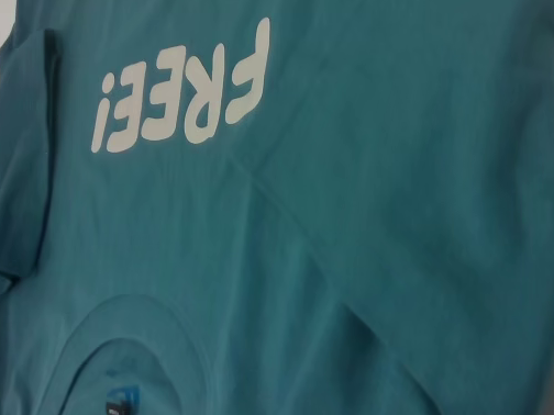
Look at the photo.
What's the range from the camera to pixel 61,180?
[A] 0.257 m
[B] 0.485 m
B
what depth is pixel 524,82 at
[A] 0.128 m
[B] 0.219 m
B
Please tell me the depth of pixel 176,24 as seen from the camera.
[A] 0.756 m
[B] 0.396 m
B
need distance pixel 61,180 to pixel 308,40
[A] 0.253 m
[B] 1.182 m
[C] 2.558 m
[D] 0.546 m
A
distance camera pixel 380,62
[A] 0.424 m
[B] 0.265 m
B
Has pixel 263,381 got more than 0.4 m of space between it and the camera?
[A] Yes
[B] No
B
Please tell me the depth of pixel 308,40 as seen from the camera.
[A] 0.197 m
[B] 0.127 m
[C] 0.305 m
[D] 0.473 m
C
